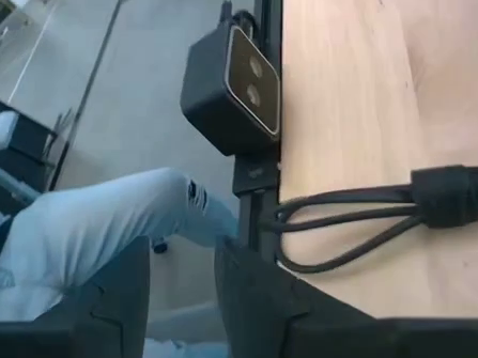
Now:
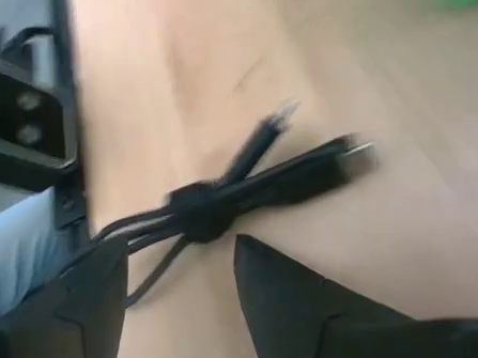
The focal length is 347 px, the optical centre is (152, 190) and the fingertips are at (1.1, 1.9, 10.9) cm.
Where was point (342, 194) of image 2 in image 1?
out of view
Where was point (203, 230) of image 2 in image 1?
[448, 214]
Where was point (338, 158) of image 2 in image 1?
out of view
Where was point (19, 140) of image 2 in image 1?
[245, 98]
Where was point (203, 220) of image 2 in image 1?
[453, 204]
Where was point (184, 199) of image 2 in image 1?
[434, 180]
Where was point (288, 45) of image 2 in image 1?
out of view
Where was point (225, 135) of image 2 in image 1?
[474, 137]
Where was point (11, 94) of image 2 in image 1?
[246, 55]
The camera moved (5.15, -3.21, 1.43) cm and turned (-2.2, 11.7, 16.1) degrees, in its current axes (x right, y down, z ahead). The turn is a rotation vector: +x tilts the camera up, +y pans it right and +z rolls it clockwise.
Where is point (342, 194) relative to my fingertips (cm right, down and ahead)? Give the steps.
Same point in image 1: out of view, so can't triangulate
Depth ≈ 9.8 cm
Right of the camera = (x - centre x) × depth / focal length = (342 - 152) × 9.8 / 347 = 5.4 cm
Down from the camera = (y - centre y) × depth / focal length = (194 - 190) × 9.8 / 347 = 0.1 cm
Offset = (right, down, depth) - fingertips = (5.4, 0.1, 9.8) - (1.1, 1.9, 10.9) = (4.3, -1.8, -1.1) cm
If I closed now, would that point be between the fingertips? no
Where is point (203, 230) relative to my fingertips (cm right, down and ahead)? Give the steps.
Same point in image 1: (448, 214)
Lens distortion: small
Without the rotation = (448, 214) rotated by (2.2, -11.7, -16.1) degrees = (338, 135)
Parallax in x = 338 - 203 = 135 px
Pixels from centre = 338 - 152 = 186 px
Depth = (focal length × move right - pixels from centre × move ahead) / parallax = (347 × 5.15 - 186 × 1.43) / 135 = (1787.05 - 265.98) / 135 = 1521.07 / 135 = 11.3 cm
Right of the camera = (x - centre x) × depth / focal length = (203 - 152) × 11.3 / 347 = 1.7 cm
Down from the camera = (y - centre y) × depth / focal length = (230 - 190) × 11.3 / 347 = 1.3 cm
Offset = (right, down, depth) - fingertips = (1.7, 1.3, 11.3) - (1.1, 1.9, 10.9) = (0.6, -0.6, 0.4) cm
If I closed now, would that point be between the fingertips? maybe
